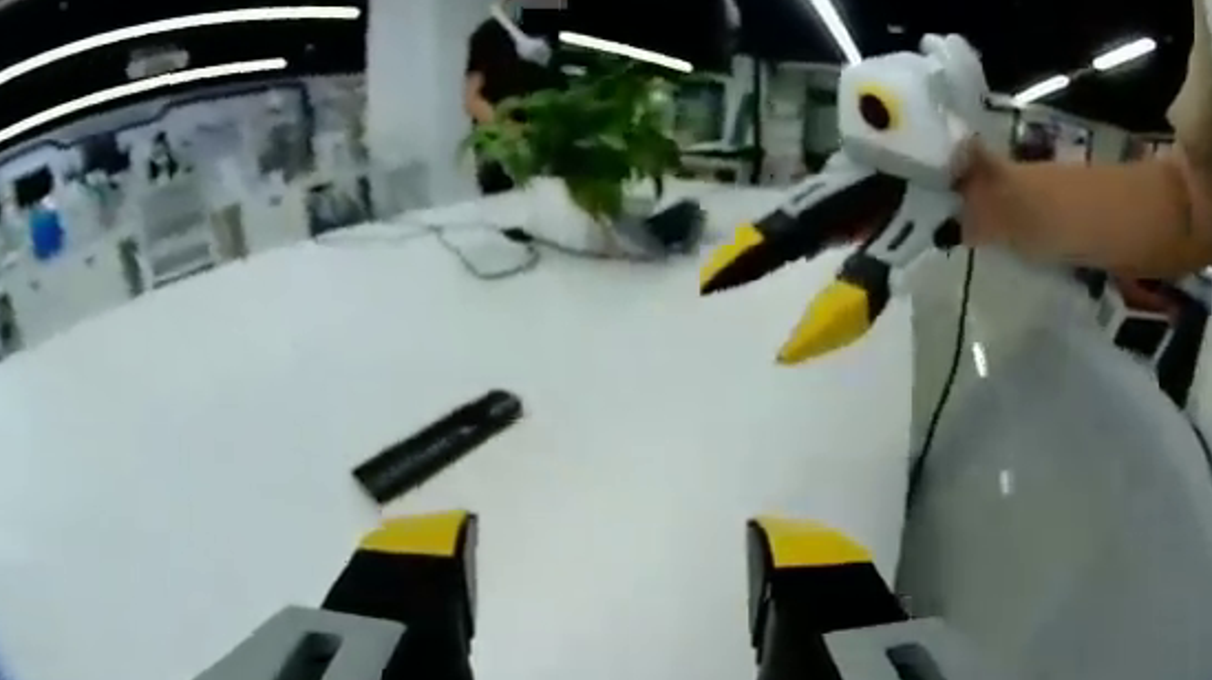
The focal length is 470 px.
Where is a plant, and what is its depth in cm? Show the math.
Pixel: (597, 133)
Edges: (552, 89), (620, 213)
Apparent size = √((620 − 552)² + (213 − 89)²) = 141 px
Actual size ≈ 24.1 cm
Depth = focal length × actual size / apparent size = 470 × 24.1 / 141 = 80.3 cm
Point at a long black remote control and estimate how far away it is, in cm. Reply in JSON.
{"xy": [396, 471], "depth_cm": 28.6}
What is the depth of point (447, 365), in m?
0.442
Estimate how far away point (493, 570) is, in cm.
22.8
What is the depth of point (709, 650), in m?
0.179
